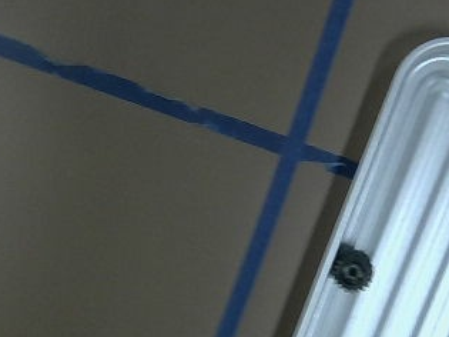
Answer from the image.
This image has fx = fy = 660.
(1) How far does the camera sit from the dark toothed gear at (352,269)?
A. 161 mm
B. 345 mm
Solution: B. 345 mm
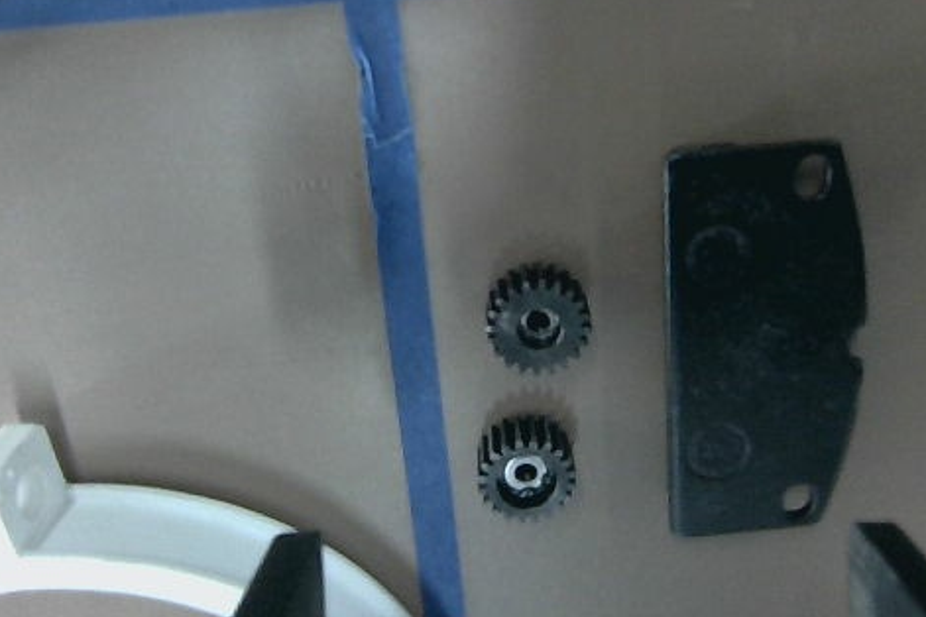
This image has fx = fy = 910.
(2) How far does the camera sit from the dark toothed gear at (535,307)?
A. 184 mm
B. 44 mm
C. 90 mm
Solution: A. 184 mm
